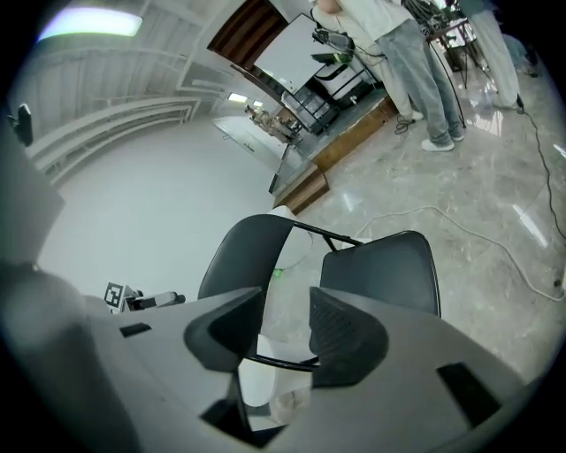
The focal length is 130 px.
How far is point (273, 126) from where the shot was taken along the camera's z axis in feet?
11.748

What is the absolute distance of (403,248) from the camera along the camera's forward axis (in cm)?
32.7

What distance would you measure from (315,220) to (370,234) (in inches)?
27.57

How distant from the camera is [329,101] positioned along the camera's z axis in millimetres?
2010

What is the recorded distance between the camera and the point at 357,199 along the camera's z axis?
1155mm

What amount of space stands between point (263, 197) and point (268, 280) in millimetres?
2089

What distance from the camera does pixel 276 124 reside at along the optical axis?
11.667ft

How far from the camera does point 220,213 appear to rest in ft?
5.201

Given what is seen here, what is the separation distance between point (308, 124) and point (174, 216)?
2831mm

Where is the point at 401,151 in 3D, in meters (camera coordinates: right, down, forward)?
(1.129, -0.688, 0.949)

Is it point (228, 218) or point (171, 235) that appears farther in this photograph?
point (228, 218)

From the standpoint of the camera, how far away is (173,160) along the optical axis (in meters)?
1.438

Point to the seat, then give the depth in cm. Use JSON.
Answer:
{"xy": [389, 264], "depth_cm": 34.2}

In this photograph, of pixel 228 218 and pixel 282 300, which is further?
pixel 228 218

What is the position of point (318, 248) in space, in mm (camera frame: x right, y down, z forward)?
(330, 234, 1223)

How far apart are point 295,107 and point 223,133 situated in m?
1.746

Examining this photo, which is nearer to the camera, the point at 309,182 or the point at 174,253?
the point at 174,253

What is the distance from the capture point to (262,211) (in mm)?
2144
